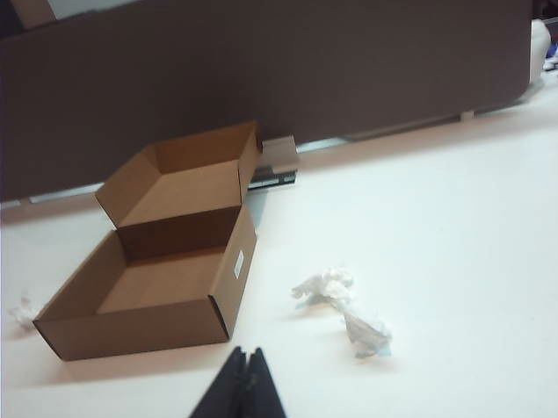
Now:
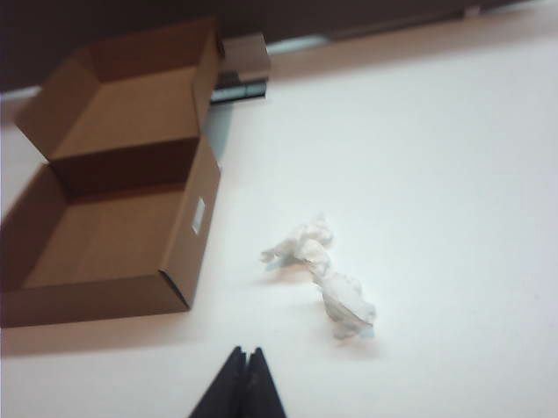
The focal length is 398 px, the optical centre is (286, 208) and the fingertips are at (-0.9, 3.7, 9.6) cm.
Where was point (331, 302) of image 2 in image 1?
[352, 320]
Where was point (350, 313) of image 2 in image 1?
[367, 327]
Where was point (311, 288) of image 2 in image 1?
[335, 321]
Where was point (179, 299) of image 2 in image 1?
[222, 327]
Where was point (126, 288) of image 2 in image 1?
[178, 314]
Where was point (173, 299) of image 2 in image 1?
[216, 328]
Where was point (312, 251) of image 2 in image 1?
[335, 289]
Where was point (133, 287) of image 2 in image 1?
[184, 313]
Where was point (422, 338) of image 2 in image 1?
[433, 353]
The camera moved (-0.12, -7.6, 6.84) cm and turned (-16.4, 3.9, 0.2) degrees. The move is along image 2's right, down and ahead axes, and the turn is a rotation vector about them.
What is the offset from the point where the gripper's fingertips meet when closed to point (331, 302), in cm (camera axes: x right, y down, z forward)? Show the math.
Same point in image 1: (352, 320)
Lens distortion: small
Without the rotation = (352, 320) rotated by (16.4, -3.9, -0.2) degrees = (323, 203)
Disparity in y = 203 - 302 = -99 px
Pixels from centre = 203 - 208 = -5 px
Depth = (focal length * move down - pixels from centre * move ahead) / disparity = (398 * (-7.6) - (-5) * 6.84) / (-99) = (-3024.8 - (-34.2)) / (-99) = -2990.6 / (-99) = 30.2 cm
Right of the camera = (x - centre x) * depth / focal length = (331 - 286) * 30.2 / 398 = 3.4 cm
Down from the camera = (y - centre y) * depth / focal length = (302 - 208) * 30.2 / 398 = 7.1 cm
Offset = (right, down, depth) - fingertips = (3.4, 7.1, 30.2) - (-0.9, 3.7, 9.6) = (4.3, 3.4, 20.6) cm
Would the fingertips close on that exact spot? no
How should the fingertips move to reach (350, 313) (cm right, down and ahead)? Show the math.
Same point in image 1: (367, 327)
Lens distortion: small
Without the rotation = (367, 327) rotated by (16.4, -3.9, -0.2) degrees = (336, 209)
Disparity in y = 209 - 313 = -104 px
Pixels from centre = 209 - 208 = 1 px
Depth = (focal length * move down - pixels from centre * move ahead) / disparity = (398 * (-7.6) - 1 * 6.84) / (-104) = (-3024.8 - 6.84) / (-104) = -3031.64 / (-104) = 29.2 cm
Right of the camera = (x - centre x) * depth / focal length = (350 - 286) * 29.2 / 398 = 4.7 cm
Down from the camera = (y - centre y) * depth / focal length = (313 - 208) * 29.2 / 398 = 7.7 cm
Offset = (right, down, depth) - fingertips = (4.7, 7.7, 29.2) - (-0.9, 3.7, 9.6) = (5.6, 4.0, 19.6) cm
Would the fingertips close on that exact spot? no
